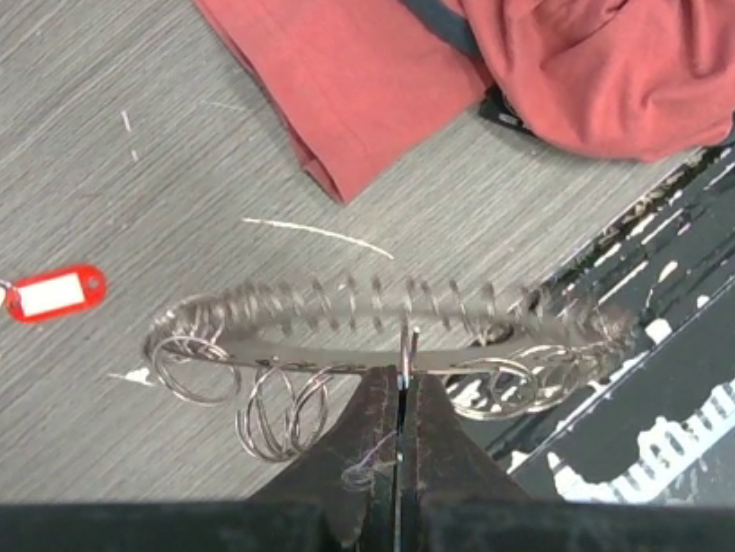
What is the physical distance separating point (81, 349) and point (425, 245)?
0.599 ft

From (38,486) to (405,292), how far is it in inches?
8.35

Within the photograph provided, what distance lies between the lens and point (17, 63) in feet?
1.164

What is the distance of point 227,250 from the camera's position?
365mm

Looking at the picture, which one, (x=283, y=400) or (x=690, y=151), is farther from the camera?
(x=690, y=151)

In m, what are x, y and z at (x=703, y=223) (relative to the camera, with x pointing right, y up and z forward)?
(0.187, 0.029, 0.383)

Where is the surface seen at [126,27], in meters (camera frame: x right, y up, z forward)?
(-0.118, 0.122, 0.358)

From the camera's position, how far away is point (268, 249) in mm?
366

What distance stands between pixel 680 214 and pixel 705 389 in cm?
9.9

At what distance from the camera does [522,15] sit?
0.329 metres

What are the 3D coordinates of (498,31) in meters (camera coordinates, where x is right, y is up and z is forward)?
(0.062, 0.115, 0.332)

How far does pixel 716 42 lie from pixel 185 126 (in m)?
0.261

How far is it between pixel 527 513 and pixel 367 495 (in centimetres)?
5.1

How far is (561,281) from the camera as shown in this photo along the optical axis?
1.242 feet

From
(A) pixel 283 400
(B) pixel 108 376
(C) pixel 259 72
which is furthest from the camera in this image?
(B) pixel 108 376

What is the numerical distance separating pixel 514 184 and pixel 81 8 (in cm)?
23.4

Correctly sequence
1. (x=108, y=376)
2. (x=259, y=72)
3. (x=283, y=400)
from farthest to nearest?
(x=108, y=376), (x=259, y=72), (x=283, y=400)

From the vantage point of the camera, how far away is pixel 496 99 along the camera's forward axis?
0.363m

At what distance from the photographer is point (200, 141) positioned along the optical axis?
36.2cm

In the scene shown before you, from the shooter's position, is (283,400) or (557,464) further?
(557,464)

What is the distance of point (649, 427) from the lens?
1.255 ft

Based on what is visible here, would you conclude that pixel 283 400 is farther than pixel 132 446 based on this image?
No

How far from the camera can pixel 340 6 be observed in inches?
13.49
